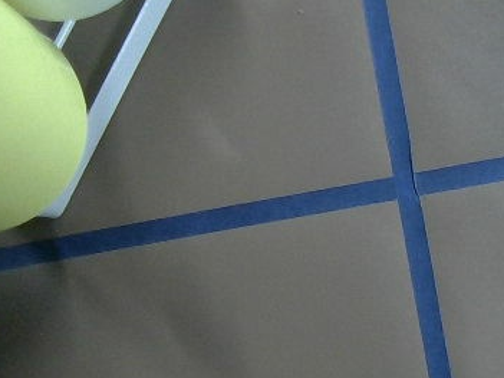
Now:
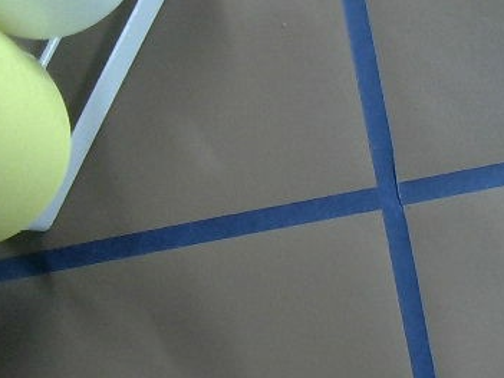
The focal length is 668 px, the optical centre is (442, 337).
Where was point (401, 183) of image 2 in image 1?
[418, 173]
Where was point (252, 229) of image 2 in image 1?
[265, 218]
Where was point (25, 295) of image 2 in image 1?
[34, 283]
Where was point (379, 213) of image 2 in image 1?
[395, 203]
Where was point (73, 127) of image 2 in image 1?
[88, 113]
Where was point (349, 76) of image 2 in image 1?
[366, 64]
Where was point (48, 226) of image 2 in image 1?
[59, 213]
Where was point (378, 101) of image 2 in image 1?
[395, 90]
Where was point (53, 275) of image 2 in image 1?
[64, 262]
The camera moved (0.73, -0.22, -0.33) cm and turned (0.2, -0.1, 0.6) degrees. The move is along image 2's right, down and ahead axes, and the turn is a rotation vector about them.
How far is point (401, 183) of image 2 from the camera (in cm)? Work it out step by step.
Match in image 1: (418, 173)
Lens distortion: small
With the camera's turn undone = (418, 173) rotated by (-0.2, 0.1, -0.6) degrees = (417, 176)
Disparity in x = 417 − 401 = 16 px
Pixels from centre = 417 − 442 = -25 px
Depth = (focal length × move right − pixels from centre × move ahead) / disparity = (668 × 0.73 − (-25) × (-0.33)) / 16 = (487.64 − 8.25) / 16 = 479.39 / 16 = 30.0 cm
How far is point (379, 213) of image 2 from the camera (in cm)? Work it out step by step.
Match in image 1: (395, 203)
Lens distortion: small
With the camera's turn undone = (395, 203) rotated by (-0.2, 0.1, -0.6) degrees = (395, 206)
Disparity in x = 395 − 379 = 16 px
Pixels from centre = 395 − 442 = -47 px
Depth = (focal length × move right − pixels from centre × move ahead) / disparity = (668 × 0.73 − (-47) × (-0.33)) / 16 = (487.64 − 15.51) / 16 = 472.13 / 16 = 29.5 cm
